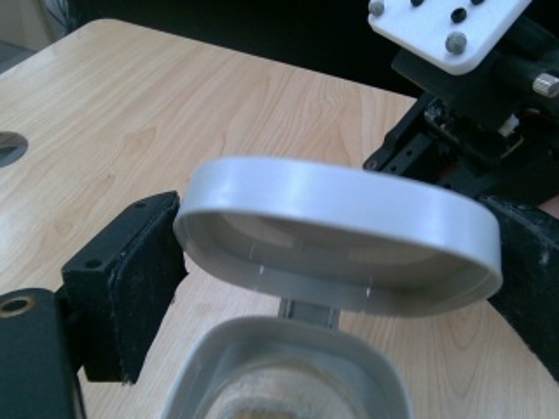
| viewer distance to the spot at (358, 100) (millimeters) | 404 |
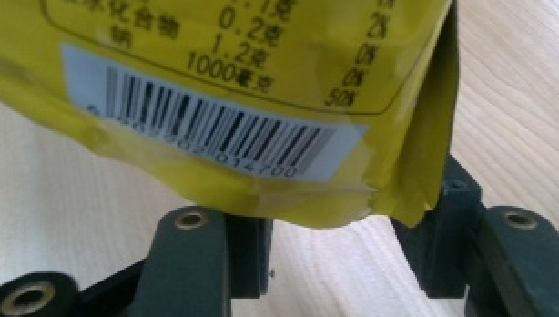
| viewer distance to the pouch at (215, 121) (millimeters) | 54 |
